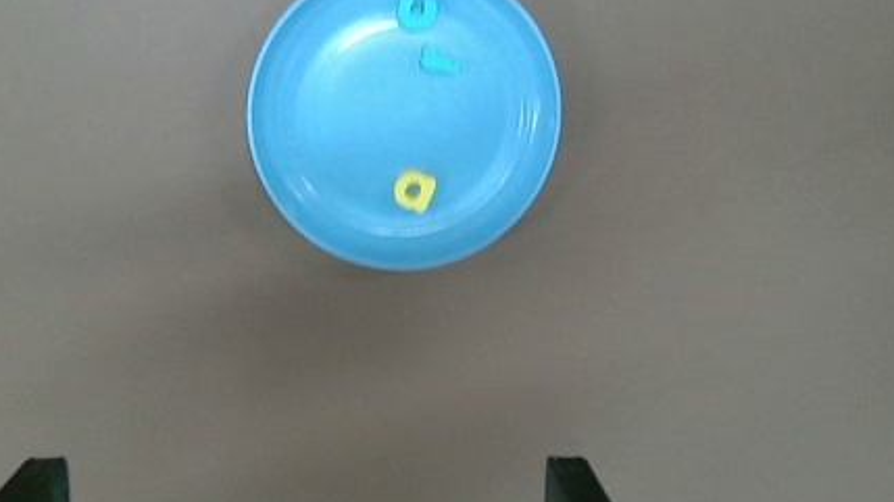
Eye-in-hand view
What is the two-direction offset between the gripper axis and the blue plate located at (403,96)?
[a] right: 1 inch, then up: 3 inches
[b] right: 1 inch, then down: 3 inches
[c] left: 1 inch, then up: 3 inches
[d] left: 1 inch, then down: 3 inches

[a]

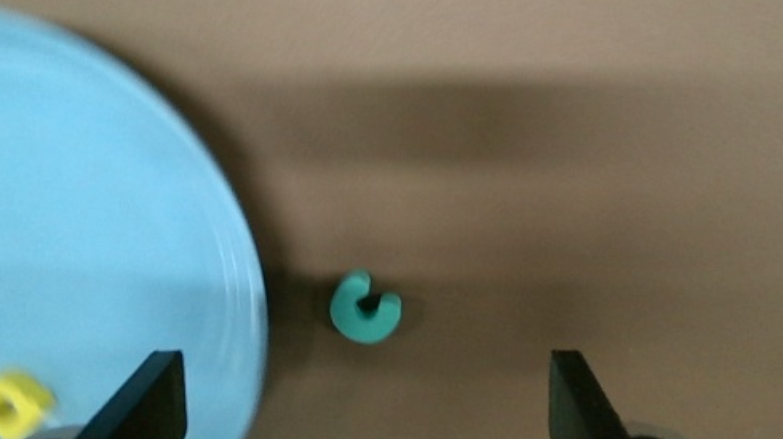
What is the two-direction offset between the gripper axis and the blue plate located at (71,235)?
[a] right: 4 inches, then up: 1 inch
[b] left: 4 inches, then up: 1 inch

[b]

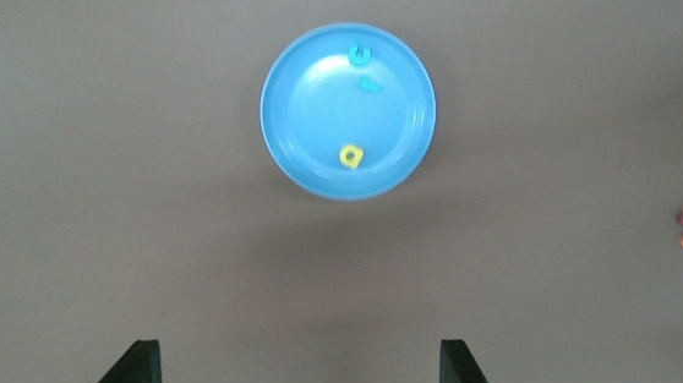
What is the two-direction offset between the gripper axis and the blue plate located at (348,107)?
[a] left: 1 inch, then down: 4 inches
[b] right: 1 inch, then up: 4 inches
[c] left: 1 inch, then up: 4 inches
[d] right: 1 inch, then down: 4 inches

[b]

